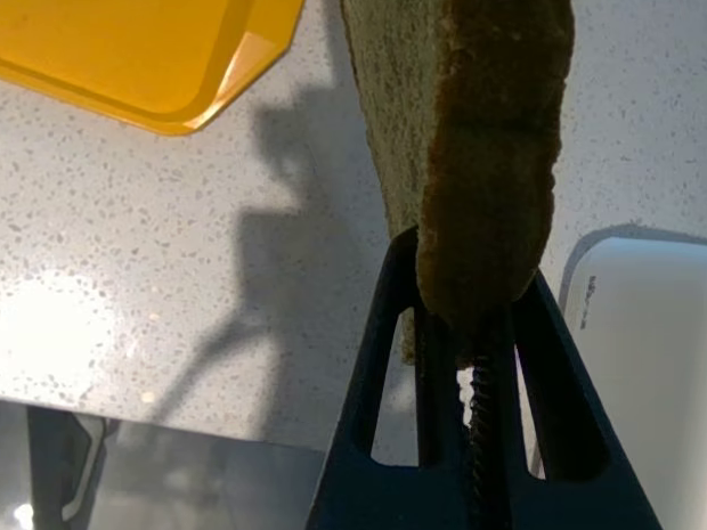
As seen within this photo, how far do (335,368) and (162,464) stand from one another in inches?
32.10

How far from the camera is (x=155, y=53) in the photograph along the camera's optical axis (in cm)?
42.5

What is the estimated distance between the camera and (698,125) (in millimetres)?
526

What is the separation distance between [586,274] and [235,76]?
24.6cm

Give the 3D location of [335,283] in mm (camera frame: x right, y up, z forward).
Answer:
(-10, -12, 459)

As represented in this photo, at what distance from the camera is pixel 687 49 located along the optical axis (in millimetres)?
519

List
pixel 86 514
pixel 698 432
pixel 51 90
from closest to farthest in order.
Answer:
1. pixel 698 432
2. pixel 51 90
3. pixel 86 514

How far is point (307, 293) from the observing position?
0.454 m

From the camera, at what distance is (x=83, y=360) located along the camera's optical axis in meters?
0.422

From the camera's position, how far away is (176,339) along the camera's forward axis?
0.435 m

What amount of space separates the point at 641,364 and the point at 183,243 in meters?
0.267

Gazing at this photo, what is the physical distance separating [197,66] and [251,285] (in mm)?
130

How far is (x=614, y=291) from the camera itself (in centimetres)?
43.0

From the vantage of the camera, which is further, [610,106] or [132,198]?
[610,106]

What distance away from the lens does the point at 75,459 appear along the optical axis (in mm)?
1146

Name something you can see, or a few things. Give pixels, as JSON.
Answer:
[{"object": "bread", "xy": [468, 68]}]

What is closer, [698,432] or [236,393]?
[698,432]

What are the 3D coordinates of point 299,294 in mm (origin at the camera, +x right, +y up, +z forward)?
(-33, -18, 453)
